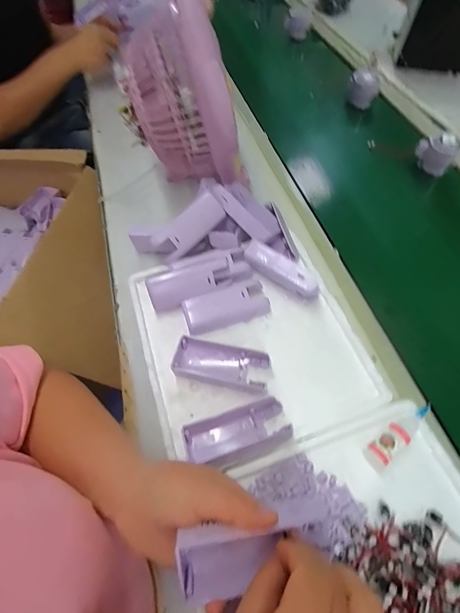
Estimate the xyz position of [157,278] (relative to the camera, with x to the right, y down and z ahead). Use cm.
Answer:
(-9.4, -3.7, 41.9)

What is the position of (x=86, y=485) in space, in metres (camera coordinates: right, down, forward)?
(-0.113, 0.140, 0.254)

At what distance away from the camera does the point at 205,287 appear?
41.5 cm

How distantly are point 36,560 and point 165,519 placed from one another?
78 mm

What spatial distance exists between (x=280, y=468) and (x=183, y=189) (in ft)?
1.588

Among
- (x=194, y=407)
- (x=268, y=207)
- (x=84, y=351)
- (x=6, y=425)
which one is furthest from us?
(x=84, y=351)

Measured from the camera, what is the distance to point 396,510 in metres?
0.313

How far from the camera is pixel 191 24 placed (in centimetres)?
37.0

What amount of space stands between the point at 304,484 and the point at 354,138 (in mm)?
780

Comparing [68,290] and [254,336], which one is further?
[68,290]

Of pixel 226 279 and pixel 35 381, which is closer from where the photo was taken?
pixel 35 381

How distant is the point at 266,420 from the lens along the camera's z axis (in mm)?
355

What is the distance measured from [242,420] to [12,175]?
0.749 m

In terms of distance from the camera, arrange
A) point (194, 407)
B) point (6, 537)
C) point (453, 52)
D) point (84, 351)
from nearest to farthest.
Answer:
point (6, 537)
point (194, 407)
point (84, 351)
point (453, 52)

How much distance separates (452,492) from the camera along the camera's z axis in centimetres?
31.1

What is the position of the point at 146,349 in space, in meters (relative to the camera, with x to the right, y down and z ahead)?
(-0.101, 0.052, 0.393)

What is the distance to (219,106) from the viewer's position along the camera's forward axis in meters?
0.402

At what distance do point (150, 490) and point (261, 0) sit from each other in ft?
4.734

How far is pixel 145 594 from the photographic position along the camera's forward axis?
280 mm

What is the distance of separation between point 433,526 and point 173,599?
24.9cm

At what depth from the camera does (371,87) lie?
2.251 ft

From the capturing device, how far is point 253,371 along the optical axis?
1.273 feet

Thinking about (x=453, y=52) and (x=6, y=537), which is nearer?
(x=6, y=537)
